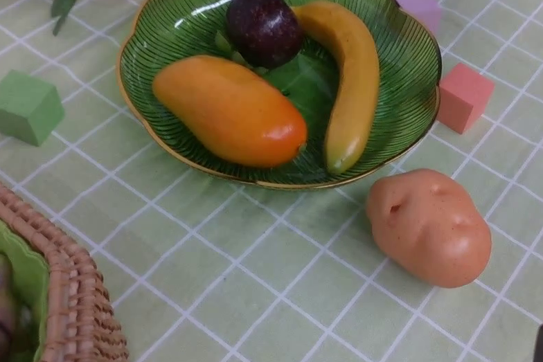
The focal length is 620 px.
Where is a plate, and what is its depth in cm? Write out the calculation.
Location: (180, 17)
Endpoints: (122, 45), (438, 102)
Apparent size = √((438 − 122)² + (102 − 45)²) = 321 px
Real size ≈ 24.7 cm
Depth = focal length × real size / apparent size = 620 × 24.7 / 321 = 47.7 cm
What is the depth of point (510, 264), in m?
0.453
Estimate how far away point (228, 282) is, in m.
0.420
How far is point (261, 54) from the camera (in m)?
0.491
